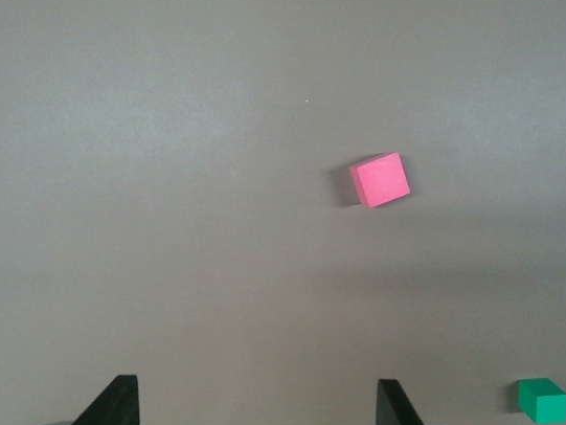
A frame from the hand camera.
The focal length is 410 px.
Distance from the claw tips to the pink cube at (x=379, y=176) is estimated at 17 inches.
